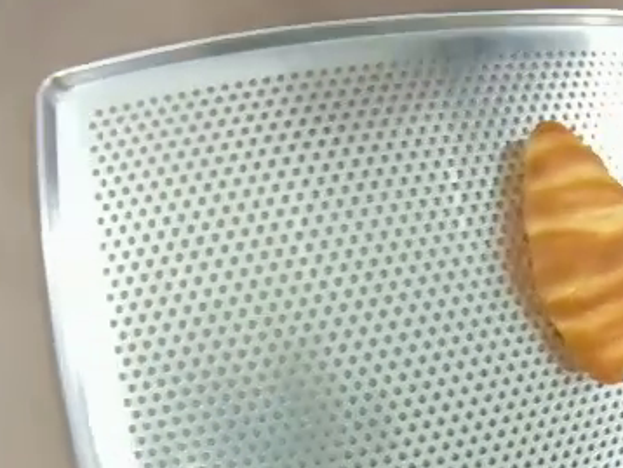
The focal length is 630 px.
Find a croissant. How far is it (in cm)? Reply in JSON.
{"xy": [585, 244], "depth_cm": 30.5}
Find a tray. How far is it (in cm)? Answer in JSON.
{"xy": [361, 300], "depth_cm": 33.1}
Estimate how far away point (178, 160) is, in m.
0.32
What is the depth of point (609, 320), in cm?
31.4
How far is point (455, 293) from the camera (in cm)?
34.0
